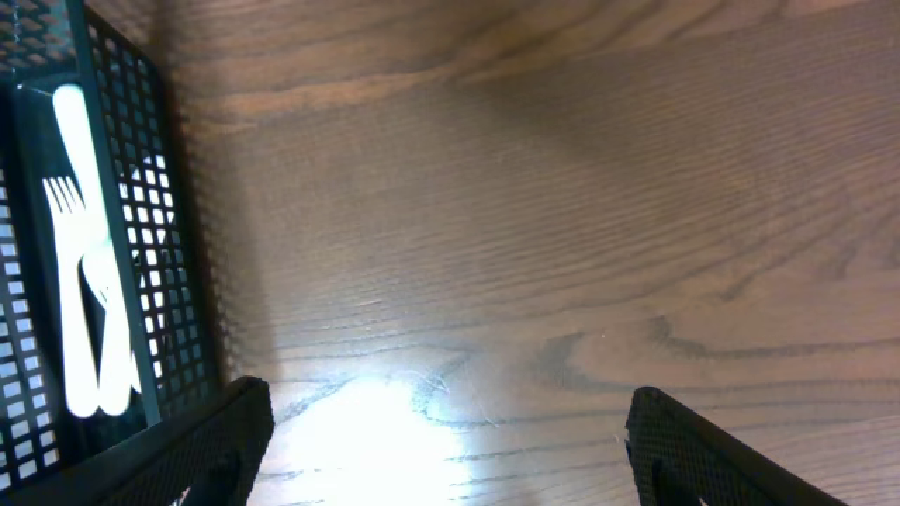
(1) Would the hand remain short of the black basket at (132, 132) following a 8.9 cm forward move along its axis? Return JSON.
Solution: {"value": true}
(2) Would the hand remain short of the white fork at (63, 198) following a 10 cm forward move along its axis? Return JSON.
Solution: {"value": true}
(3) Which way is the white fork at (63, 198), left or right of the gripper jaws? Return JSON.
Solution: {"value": "left"}
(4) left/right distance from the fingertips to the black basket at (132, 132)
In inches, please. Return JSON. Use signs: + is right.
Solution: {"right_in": -7.1}
